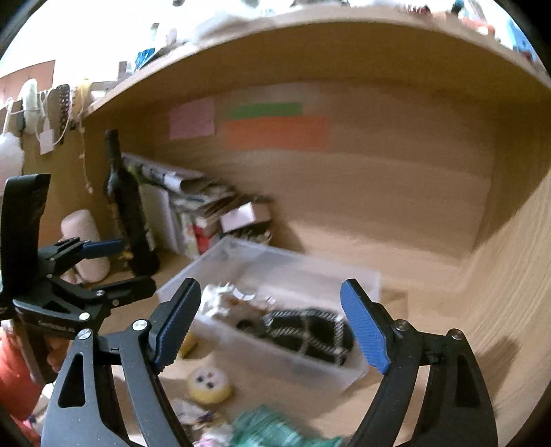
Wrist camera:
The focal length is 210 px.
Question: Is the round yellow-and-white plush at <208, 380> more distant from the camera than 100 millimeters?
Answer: Yes

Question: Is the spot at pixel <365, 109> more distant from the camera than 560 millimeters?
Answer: No

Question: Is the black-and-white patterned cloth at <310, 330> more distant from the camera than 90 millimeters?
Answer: Yes

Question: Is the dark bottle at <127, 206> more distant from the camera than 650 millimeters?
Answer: No

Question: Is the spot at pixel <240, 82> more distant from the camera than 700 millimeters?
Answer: No

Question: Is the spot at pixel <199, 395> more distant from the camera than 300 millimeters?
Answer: No

